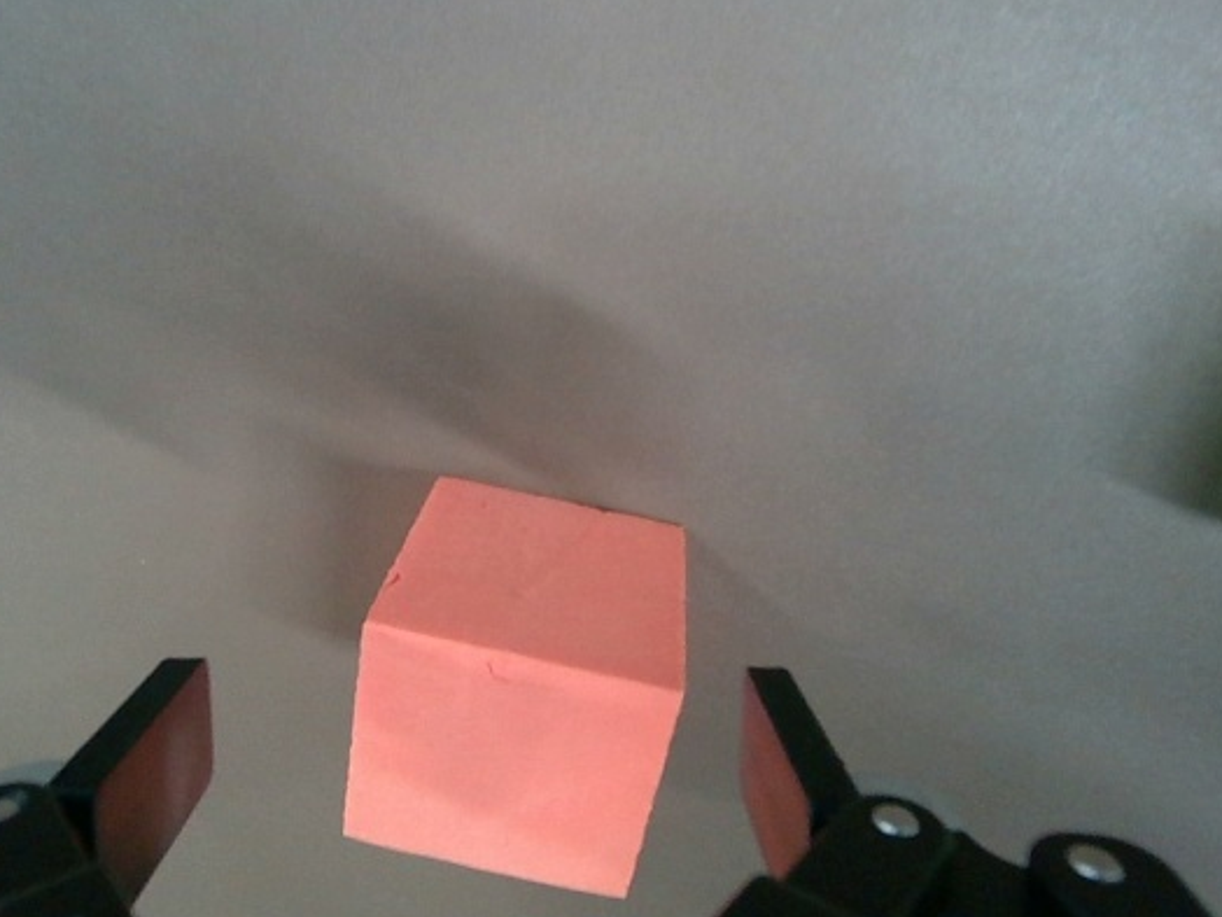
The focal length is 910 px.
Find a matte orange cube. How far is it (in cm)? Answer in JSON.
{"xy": [523, 638], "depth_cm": 16.7}
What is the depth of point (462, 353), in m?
0.21
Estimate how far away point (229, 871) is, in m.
0.28
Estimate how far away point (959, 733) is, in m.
0.23
